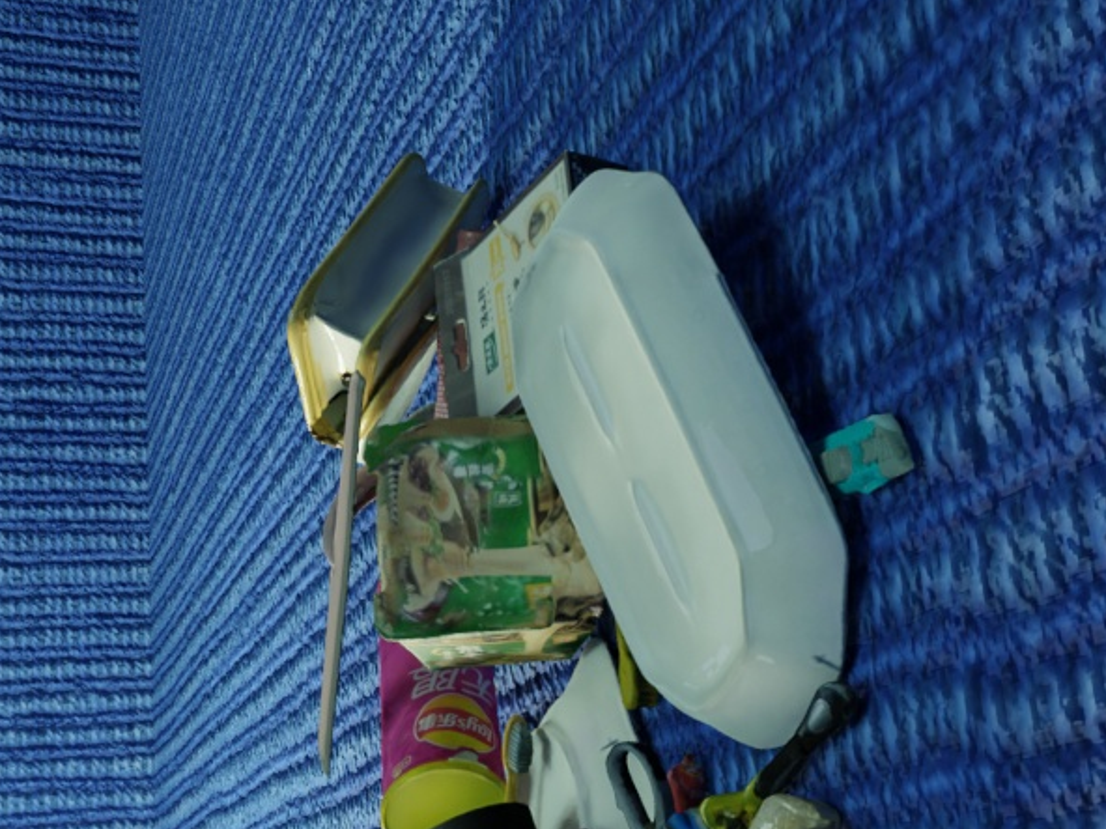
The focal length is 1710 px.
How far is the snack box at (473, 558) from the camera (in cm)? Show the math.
Edge pixels: (487, 417), (487, 664)
True size ≈ 12.7 cm
Size in pixels = 664 − 417 = 247 px
Distance = focal length × true size / size in pixels = 1710 × 12.7 / 247 = 87.9 cm
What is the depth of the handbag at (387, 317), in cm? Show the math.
Edge pixels: (446, 184), (313, 437)
True size ≈ 17.8 cm
Size in pixels = √((446 − 313)² + (437 − 184)²) = 286 px
Distance = focal length × true size / size in pixels = 1710 × 17.8 / 286 = 106.4 cm
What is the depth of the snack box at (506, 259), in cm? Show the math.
Edge pixels: (565, 152), (455, 416)
True size ≈ 14.8 cm
Size in pixels = √((565 − 455)² + (416 − 152)²) = 286 px
Distance = focal length × true size / size in pixels = 1710 × 14.8 / 286 = 88.5 cm
